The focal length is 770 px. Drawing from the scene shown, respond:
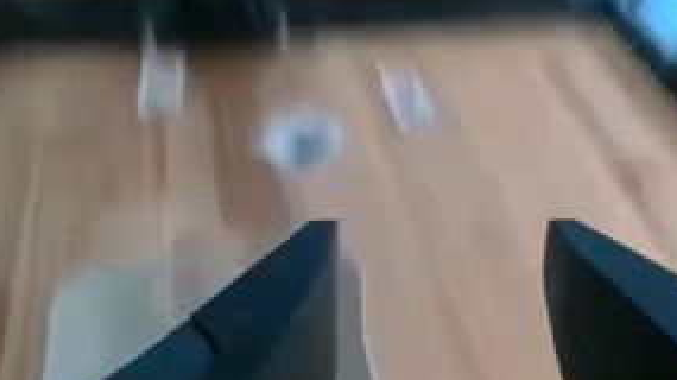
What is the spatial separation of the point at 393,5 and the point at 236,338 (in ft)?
2.107

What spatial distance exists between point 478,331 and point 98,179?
26.4cm

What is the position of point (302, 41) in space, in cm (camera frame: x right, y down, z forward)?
(-3.0, -12.8, 65.3)

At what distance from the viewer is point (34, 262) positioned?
464mm

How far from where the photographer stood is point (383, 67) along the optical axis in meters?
0.634

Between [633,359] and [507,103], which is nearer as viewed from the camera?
[633,359]

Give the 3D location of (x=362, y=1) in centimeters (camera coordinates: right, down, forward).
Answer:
(2.2, -17.3, 69.0)

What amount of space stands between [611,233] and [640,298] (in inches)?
18.00

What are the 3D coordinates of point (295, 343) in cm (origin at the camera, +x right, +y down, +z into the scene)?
(-0.4, 1.5, 7.6)

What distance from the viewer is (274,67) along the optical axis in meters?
0.625

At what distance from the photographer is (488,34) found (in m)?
0.683

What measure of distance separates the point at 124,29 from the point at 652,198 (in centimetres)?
42.8

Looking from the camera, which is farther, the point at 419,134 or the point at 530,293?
the point at 419,134

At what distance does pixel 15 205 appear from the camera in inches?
19.51

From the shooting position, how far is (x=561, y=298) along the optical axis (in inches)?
3.81

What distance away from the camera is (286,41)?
64.8cm

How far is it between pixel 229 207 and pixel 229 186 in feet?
0.062

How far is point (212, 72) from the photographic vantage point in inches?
24.15

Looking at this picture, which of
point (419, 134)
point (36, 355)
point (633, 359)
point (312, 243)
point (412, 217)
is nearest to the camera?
point (633, 359)

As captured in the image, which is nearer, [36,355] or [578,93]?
[36,355]

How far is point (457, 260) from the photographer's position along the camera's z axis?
0.484m

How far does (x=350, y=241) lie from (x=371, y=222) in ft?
0.073

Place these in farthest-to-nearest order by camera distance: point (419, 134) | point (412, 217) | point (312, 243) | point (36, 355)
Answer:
point (419, 134) > point (412, 217) > point (36, 355) > point (312, 243)
